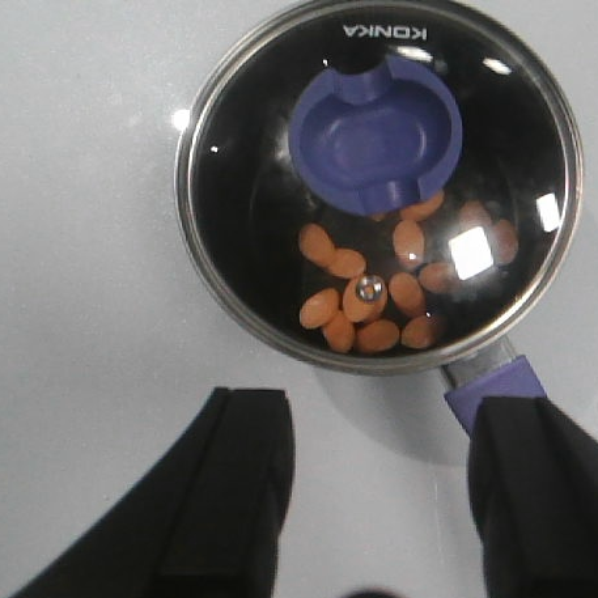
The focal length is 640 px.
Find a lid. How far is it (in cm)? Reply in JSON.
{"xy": [380, 157], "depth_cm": 22.8}
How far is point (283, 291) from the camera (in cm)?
33.1
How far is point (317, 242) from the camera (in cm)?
34.7
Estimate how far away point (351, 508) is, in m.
0.341
